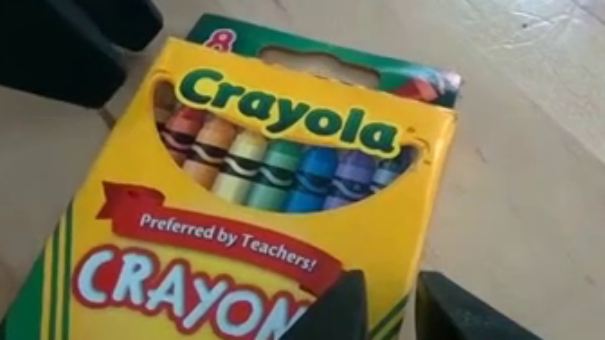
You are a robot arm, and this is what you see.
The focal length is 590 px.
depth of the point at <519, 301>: 11.3 centimetres
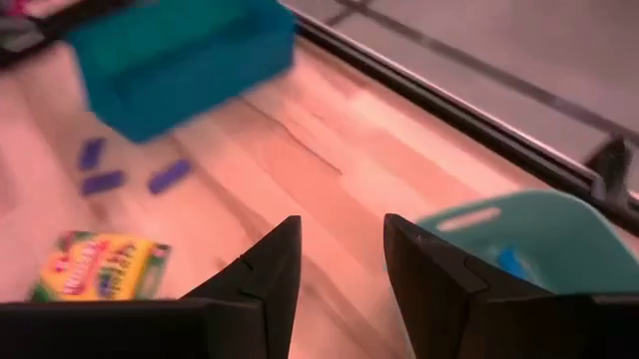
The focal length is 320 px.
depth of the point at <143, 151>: 38.8 centimetres
